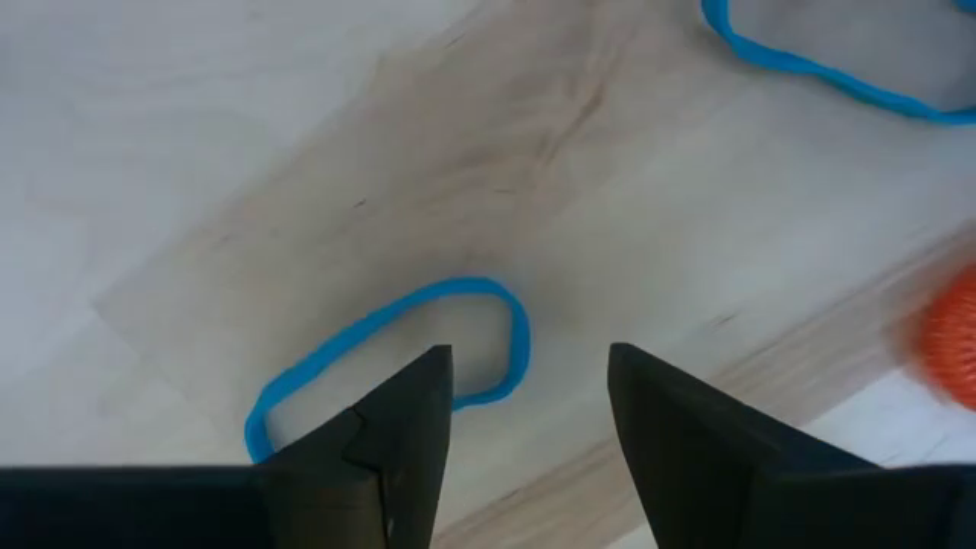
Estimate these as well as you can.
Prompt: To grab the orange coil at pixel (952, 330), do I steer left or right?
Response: Right

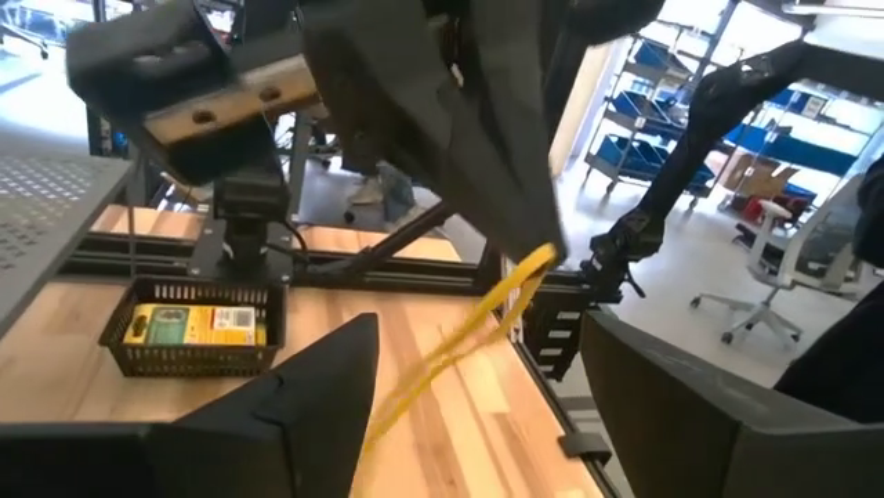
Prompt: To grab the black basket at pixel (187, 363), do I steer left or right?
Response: Left

